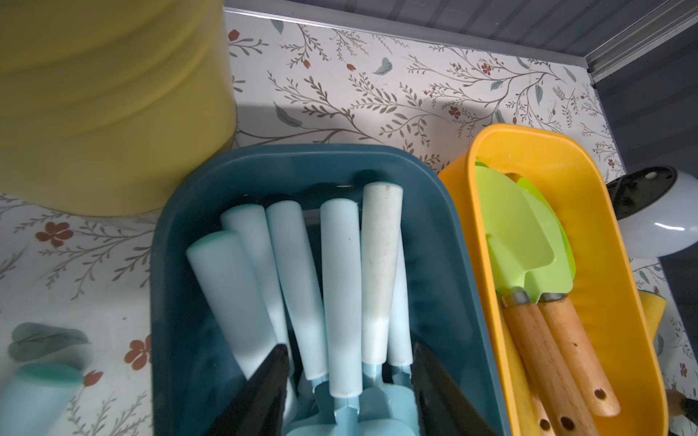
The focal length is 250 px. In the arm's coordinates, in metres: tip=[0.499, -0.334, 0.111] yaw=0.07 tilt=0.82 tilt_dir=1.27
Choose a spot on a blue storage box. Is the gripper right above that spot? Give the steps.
Blue storage box: at (309, 173)
Going straight down, the gripper lands at: (317, 336)
Gap right in the picture ≈ -0.012 m
Gap up in the picture ≈ 0.086 m
Picture right, in the arm's axes = (cos(yaw), sin(yaw)) = (cos(0.07), sin(0.07)) = (0.998, 0.070)
Picture up, in the arm's axes = (-sin(yaw), cos(yaw)) = (-0.070, 0.998)
Move = gap right * picture right + gap up * picture up = -0.012 * (0.998, 0.070) + 0.086 * (-0.070, 0.998) = (-0.018, 0.085) m
Goal = tip + move = (0.499, -0.334) + (-0.018, 0.085) = (0.481, -0.249) m
Length of the move = sqrt((-0.018)^2 + 0.085^2) = 0.087 m
Lined up (within 0.02 m)? 0.087 >= 0.02, so no
